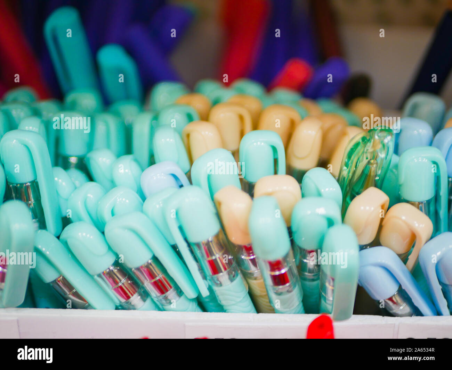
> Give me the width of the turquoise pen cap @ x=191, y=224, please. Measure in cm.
1.5 cm
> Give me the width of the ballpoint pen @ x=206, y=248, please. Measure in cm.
1.3 cm
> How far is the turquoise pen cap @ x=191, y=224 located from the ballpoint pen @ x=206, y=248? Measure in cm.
1.0 cm
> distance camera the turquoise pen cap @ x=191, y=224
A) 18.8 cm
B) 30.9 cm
A
